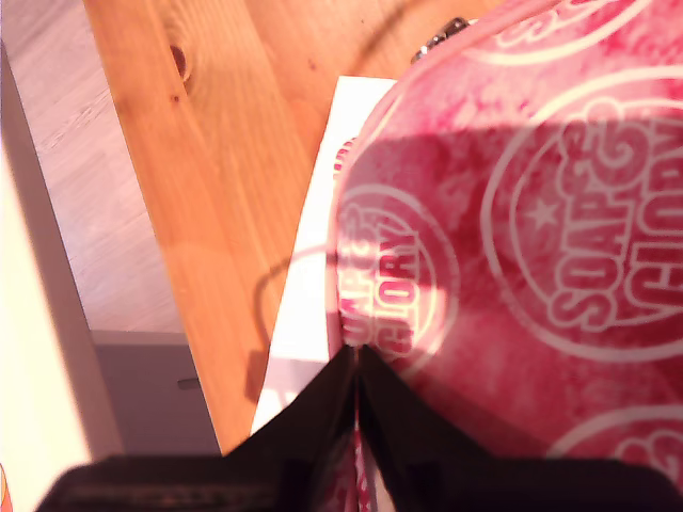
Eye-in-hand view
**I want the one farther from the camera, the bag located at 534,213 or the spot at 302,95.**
the spot at 302,95

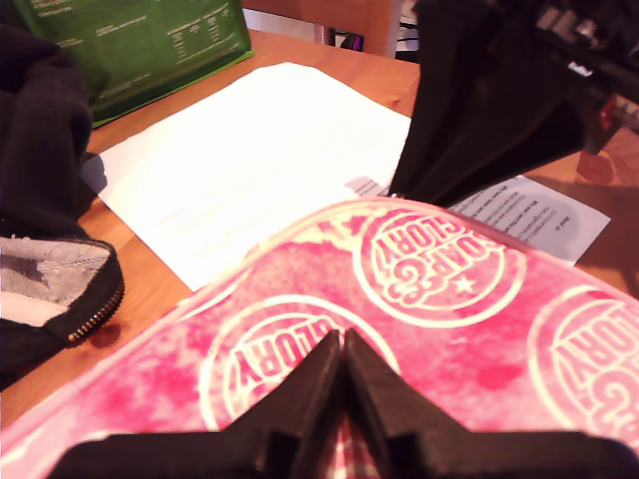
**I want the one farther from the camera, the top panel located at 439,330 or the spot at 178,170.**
the spot at 178,170

